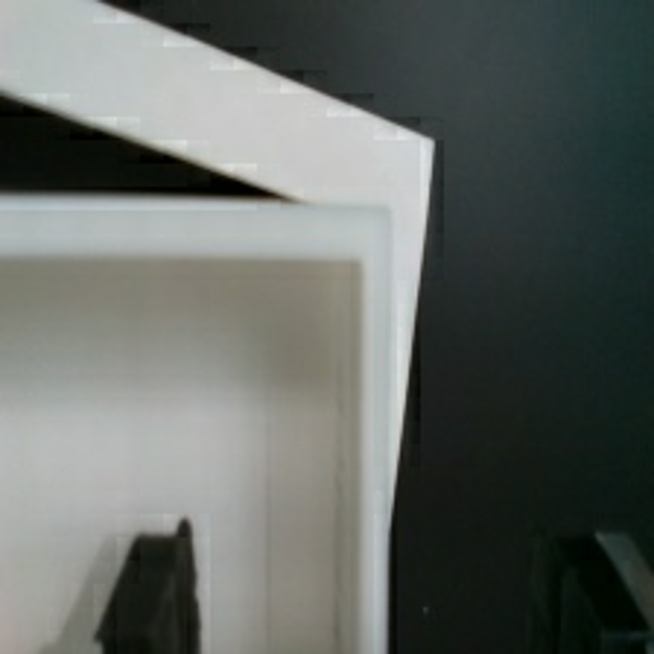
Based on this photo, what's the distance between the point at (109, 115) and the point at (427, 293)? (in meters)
0.121 meters
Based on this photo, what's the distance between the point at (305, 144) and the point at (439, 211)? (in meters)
0.066 meters
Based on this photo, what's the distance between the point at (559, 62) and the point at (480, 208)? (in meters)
0.047 meters
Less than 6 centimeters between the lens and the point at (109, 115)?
no
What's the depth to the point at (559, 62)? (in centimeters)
19.1 centimeters
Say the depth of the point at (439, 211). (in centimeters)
18.8 centimeters
